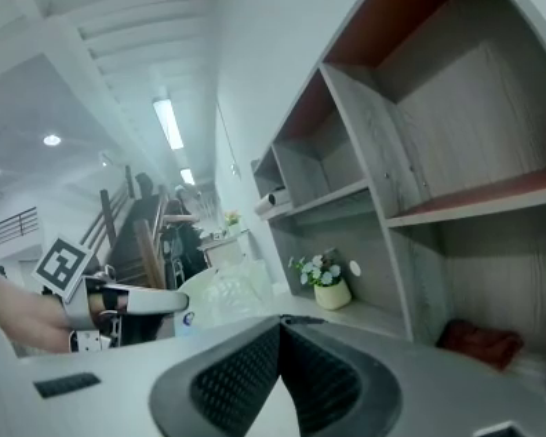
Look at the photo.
The front-to-back separation from the surface at column 440, row 270 back to the surface at column 134, row 120 is 81.0 inches.
The nearer to the camera, of the surface at column 382, row 237 and the surface at column 97, row 273, is the surface at column 97, row 273.
Depth comparison of the surface at column 266, row 248 and the surface at column 142, row 326: the farther is the surface at column 266, row 248.
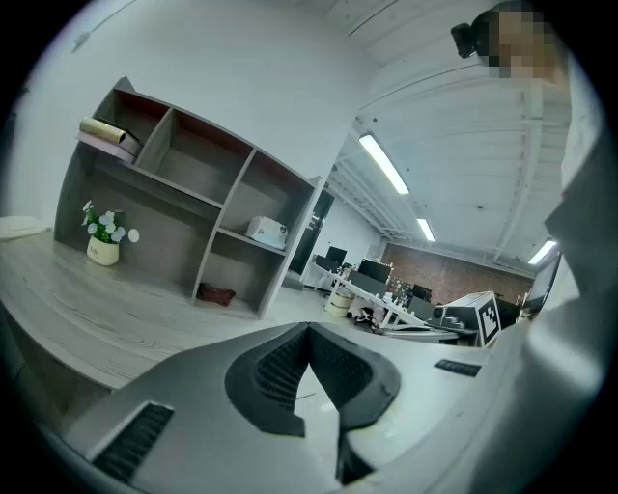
The front-to-back separation from the surface at column 424, row 137 back to the surface at column 315, row 263 is 94.7 inches.
The nearer to the camera, of the surface at column 330, row 257 and the surface at column 291, row 210, is the surface at column 291, row 210.
Depth comparison of the surface at column 379, row 164 and the surface at column 319, row 262: the farther is the surface at column 319, row 262.
